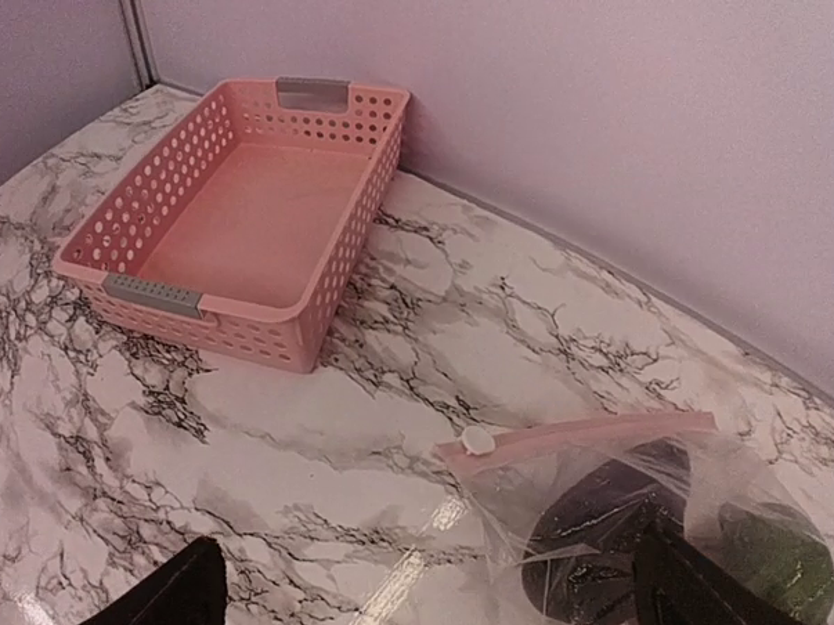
To be in line with the bag at <692, 480>, the fingertips should slide 19 centimeters right.
The forward distance from the fingertips along the tool axis to the bag at <692, 480> is 15 centimeters.
